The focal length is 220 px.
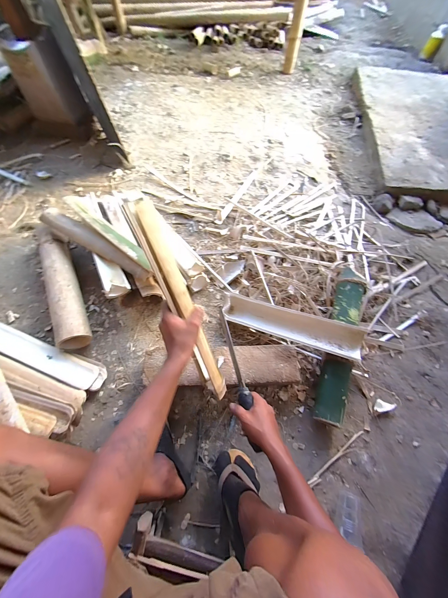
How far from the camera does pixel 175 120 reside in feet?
4.58

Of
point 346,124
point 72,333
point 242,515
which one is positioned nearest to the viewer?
point 242,515

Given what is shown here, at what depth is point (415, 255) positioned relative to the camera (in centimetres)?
97.7

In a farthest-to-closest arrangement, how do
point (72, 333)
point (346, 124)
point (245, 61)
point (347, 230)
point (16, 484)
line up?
point (245, 61) → point (346, 124) → point (347, 230) → point (72, 333) → point (16, 484)

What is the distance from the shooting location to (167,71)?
1.77 m

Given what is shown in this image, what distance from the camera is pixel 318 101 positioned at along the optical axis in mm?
1596

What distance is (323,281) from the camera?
0.81 meters

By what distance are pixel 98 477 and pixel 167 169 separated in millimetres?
1266

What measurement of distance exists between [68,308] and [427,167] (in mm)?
1796

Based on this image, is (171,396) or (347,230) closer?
(171,396)

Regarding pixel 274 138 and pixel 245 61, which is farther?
pixel 245 61

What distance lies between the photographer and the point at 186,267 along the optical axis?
2.607 feet

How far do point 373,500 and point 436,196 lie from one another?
1454 millimetres

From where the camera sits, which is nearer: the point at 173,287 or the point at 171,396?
the point at 171,396

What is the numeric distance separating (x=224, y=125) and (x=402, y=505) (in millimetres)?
1864

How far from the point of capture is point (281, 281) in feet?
2.65

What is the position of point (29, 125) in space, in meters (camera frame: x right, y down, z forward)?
(-1.111, -0.988, 1.279)

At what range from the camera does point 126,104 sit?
4.761 ft

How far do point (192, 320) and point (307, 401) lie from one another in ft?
1.61

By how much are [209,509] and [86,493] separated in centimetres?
43.8

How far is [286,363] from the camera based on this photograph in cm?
64.2

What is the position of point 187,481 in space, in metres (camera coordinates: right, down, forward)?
(-0.087, 0.439, 0.539)

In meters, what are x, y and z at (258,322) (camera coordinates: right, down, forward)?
(0.117, 0.079, 0.748)
